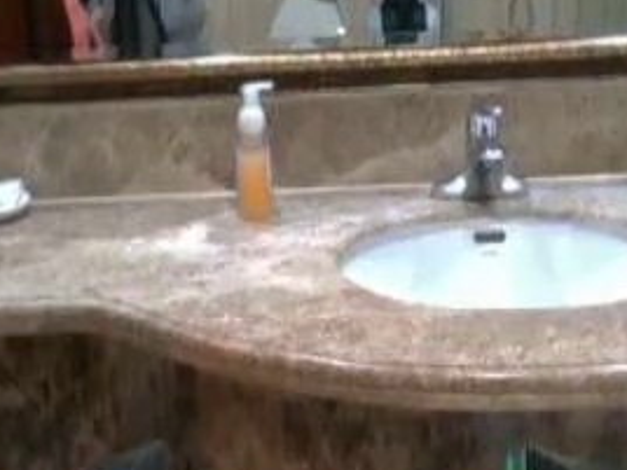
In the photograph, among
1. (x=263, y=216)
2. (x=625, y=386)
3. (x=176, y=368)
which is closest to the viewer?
(x=625, y=386)

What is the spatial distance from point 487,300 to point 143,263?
18.38 inches

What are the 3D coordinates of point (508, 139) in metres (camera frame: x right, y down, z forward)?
(0.326, -0.121, 1.263)

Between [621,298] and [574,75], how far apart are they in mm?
397

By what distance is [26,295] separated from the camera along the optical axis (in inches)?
38.59

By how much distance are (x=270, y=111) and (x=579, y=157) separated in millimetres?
520

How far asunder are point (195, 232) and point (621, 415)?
2.060 feet

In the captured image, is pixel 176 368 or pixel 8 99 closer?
pixel 176 368

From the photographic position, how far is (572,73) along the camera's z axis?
4.061ft

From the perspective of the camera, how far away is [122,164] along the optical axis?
1293mm

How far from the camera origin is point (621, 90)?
124.1 centimetres

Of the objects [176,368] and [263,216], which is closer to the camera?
[176,368]

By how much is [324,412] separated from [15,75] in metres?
0.741

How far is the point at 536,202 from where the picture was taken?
1197mm

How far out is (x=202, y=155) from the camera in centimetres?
128.5

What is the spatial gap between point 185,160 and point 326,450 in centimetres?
57.0

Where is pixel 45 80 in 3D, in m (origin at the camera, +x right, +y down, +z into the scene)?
(-0.449, -0.195, 1.258)

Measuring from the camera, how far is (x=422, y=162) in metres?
1.276

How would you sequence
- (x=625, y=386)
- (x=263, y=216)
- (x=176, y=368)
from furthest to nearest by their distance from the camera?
(x=263, y=216), (x=176, y=368), (x=625, y=386)

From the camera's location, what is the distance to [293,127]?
4.172 ft

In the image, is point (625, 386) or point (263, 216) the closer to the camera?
point (625, 386)

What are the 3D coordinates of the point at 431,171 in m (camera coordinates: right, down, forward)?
(0.199, -0.081, 1.278)

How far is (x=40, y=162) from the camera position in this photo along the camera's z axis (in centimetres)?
129.6
